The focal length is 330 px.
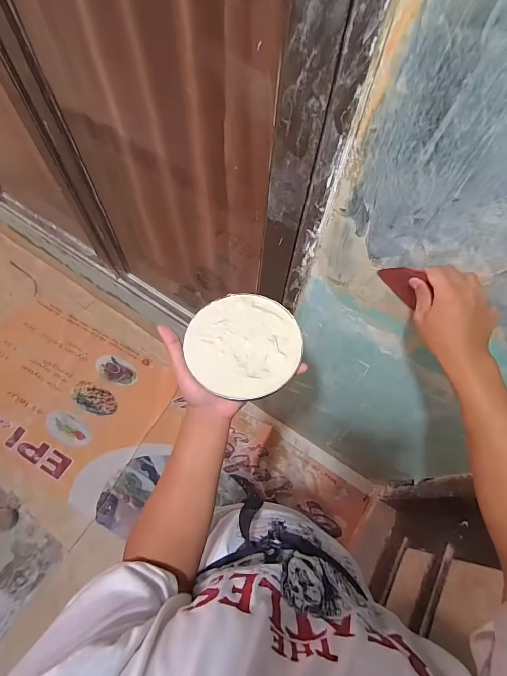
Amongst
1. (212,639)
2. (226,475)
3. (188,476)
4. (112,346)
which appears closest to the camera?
(212,639)

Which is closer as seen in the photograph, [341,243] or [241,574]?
[241,574]

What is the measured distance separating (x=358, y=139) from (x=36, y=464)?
1.573 meters

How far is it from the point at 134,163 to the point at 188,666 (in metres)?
1.182

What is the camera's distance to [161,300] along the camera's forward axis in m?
1.292

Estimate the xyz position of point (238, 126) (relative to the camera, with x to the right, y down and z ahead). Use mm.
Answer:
(-36, -517, 817)

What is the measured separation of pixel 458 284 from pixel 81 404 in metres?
1.522

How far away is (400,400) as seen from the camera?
802 mm

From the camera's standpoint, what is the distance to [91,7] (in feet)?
2.347

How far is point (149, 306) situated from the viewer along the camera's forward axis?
1382 mm

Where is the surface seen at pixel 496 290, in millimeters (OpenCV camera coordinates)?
(323, -63, 445)

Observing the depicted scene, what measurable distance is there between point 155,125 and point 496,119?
93.4cm

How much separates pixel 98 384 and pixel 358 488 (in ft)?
4.028

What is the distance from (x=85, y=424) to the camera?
1.457 m

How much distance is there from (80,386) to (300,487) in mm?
1071

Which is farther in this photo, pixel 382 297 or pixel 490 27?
pixel 382 297

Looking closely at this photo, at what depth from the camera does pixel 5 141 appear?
1.231 metres

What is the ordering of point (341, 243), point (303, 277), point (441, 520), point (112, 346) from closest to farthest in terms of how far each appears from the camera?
point (341, 243) < point (303, 277) < point (441, 520) < point (112, 346)

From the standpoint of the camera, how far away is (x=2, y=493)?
4.201ft

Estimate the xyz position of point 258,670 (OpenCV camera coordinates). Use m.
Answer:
(0.003, 0.237, 0.239)

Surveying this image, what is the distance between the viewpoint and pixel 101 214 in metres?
1.030

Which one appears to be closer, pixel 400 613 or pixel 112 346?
pixel 400 613

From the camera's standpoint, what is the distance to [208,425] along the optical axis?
0.423 meters
